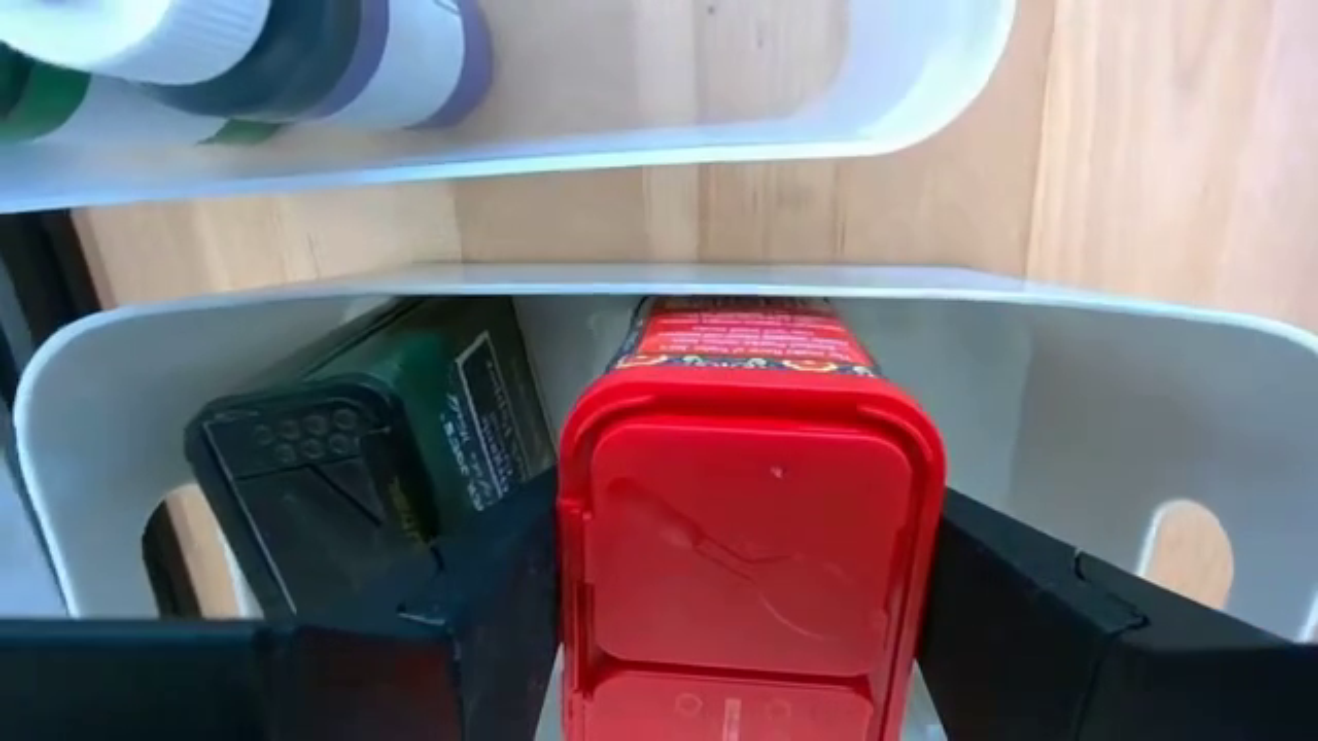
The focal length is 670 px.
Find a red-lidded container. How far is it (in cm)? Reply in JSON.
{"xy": [752, 455], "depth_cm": 7.8}
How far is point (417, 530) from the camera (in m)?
0.099
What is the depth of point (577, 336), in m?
0.173
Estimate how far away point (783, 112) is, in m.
0.155
